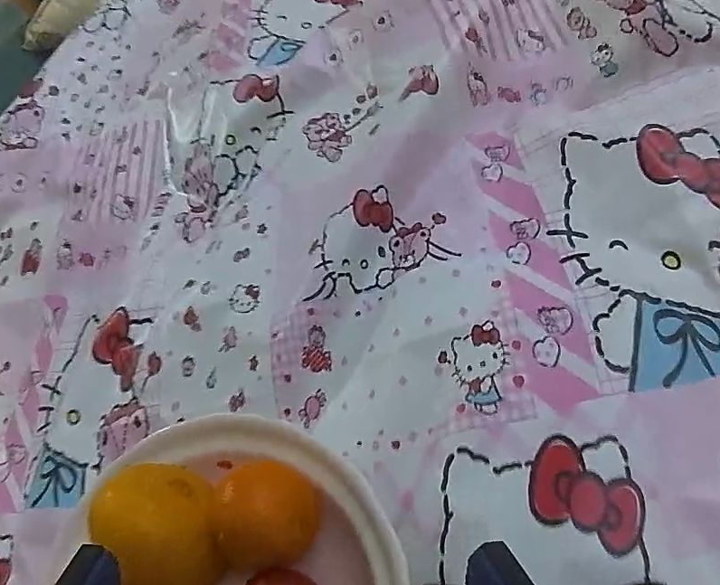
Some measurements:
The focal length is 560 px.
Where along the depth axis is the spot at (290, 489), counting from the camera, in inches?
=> Approx. 7.8 inches.
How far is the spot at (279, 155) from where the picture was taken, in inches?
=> Approx. 13.3 inches.
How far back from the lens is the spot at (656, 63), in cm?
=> Approx. 25.2 centimeters.
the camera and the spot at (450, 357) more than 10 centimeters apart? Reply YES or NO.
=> YES.
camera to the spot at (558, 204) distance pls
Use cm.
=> Approx. 24.7 centimeters.
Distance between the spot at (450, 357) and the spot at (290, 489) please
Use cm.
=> Approx. 8.2 centimeters.
